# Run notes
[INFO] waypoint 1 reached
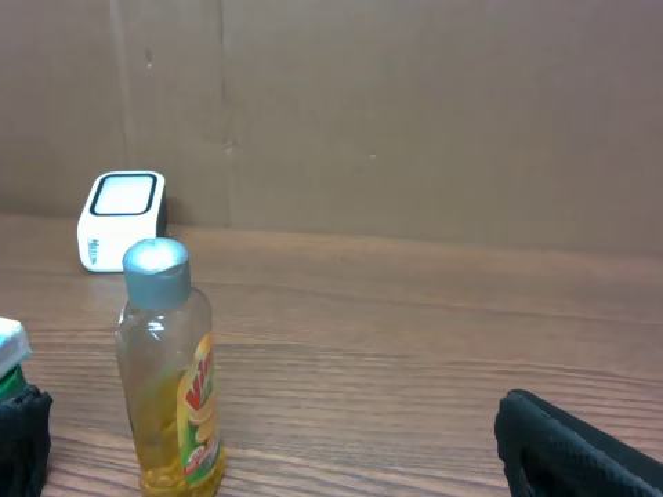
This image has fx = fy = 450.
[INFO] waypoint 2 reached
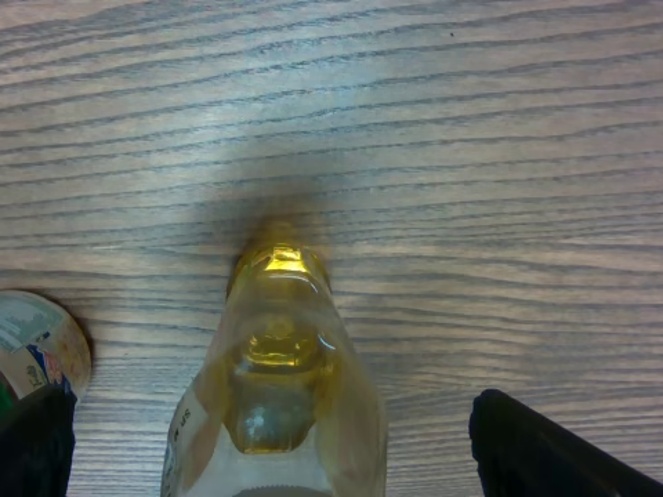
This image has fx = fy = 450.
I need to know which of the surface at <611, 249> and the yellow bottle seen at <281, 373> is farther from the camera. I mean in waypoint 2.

surface at <611, 249>

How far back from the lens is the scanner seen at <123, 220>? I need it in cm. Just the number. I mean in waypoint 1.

48.7

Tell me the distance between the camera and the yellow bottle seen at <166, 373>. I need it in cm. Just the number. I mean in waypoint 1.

21.1

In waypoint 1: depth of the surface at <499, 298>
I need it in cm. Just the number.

50.0

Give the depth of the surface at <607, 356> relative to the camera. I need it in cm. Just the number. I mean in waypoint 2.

22.7

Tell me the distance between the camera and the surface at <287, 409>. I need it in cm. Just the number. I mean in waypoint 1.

33.6

